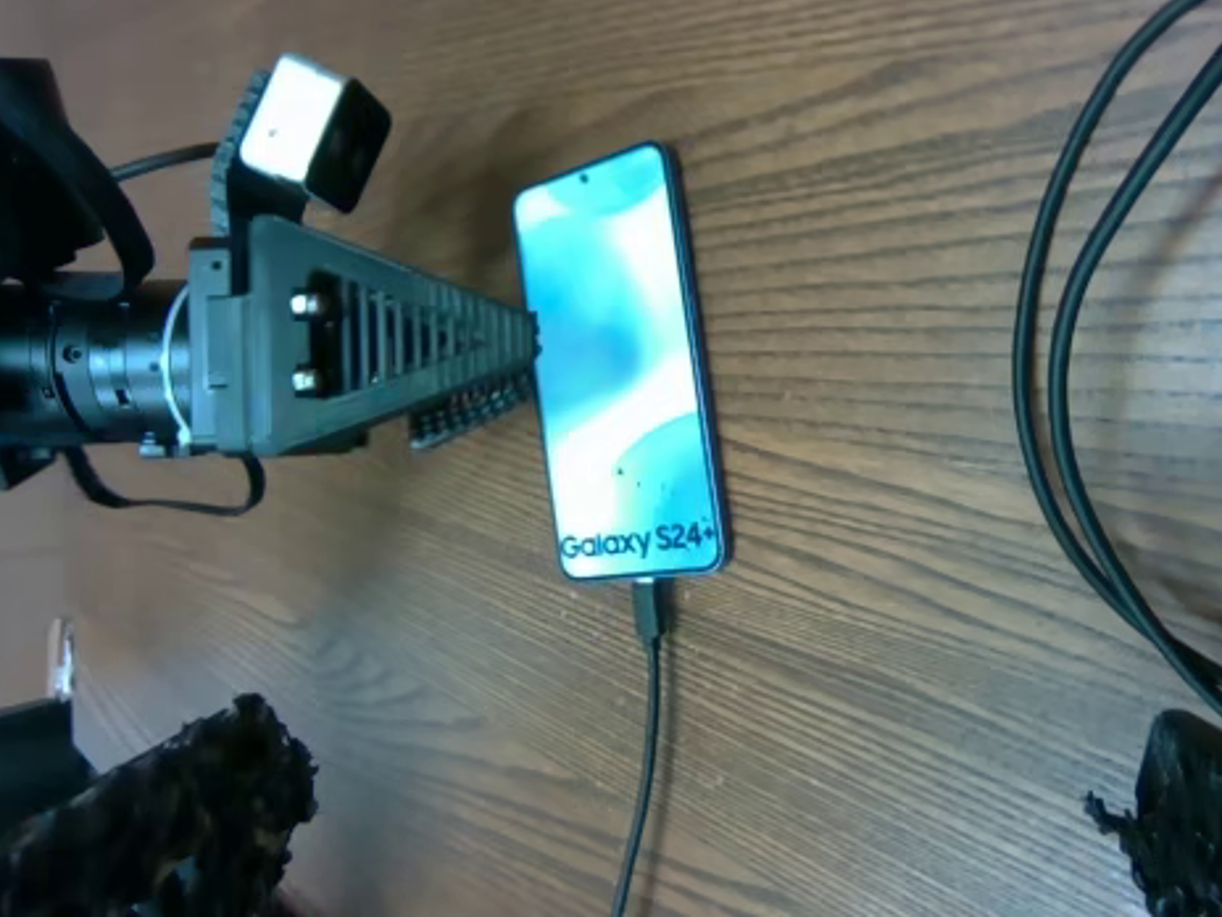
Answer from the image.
the phone @ <599, 220> observed depth ... 32.8 centimetres
length (the phone @ <599, 220>) ... 15.9 centimetres
